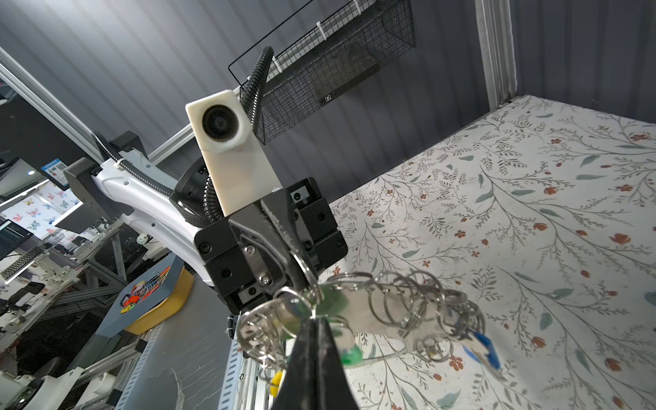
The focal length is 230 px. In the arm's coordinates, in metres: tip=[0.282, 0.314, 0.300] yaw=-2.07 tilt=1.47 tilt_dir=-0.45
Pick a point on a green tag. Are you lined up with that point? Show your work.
Green tag: pixel (333, 305)
Going straight down, the gripper lands: below the image
Error right in the image: about 0.009 m
Error up in the image: about 0.009 m
Image right, in the arm's axes = (cos(yaw), sin(yaw)) = (cos(-2.07), sin(-2.07)) = (-0.479, -0.878)
Image up, in the arm's axes = (-sin(yaw), cos(yaw)) = (0.878, -0.479)
Move = error right * image right + error up * image up = 0.009 * (-0.479, -0.878) + 0.009 * (0.878, -0.479) = (0.004, -0.012) m
New position = tip + move = (0.282, 0.314) + (0.004, -0.012) = (0.286, 0.302) m
Length of the move = sqrt(0.004^2 + (-0.012)^2) = 0.013 m
Lined up (within 0.02 m)? 0.013 < 0.02, so yes
